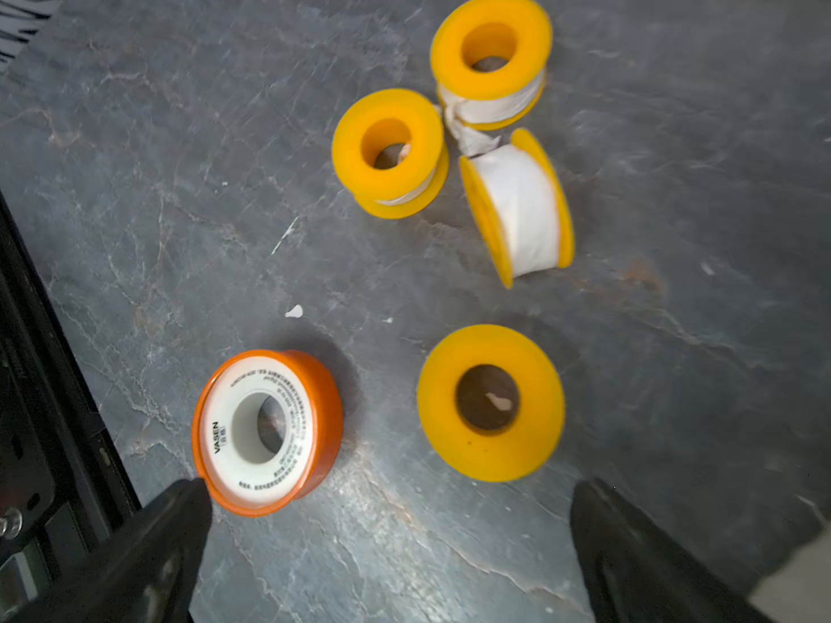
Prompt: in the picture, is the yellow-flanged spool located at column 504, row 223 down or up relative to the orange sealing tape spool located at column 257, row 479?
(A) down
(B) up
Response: B

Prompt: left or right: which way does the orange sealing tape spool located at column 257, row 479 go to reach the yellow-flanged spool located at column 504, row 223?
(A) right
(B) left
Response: A

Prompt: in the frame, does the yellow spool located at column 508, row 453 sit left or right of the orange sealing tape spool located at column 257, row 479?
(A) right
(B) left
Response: A

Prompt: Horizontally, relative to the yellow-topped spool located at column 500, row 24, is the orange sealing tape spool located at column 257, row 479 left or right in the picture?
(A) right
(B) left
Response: B

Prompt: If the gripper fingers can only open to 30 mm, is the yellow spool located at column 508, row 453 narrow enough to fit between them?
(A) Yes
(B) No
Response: B

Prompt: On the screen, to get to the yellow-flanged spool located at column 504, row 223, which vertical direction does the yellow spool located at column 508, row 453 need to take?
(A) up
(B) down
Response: A

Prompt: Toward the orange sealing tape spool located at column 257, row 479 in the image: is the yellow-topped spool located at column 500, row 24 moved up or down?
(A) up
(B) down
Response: B

